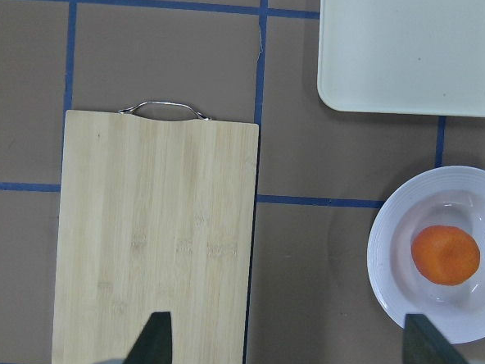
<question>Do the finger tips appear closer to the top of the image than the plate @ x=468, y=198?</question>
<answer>no</answer>
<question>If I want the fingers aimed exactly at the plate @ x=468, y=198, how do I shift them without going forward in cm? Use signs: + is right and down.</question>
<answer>(+26.3, -1.1)</answer>
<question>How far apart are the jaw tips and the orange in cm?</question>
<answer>35.0</answer>
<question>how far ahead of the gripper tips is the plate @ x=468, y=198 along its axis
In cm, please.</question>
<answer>33.0</answer>
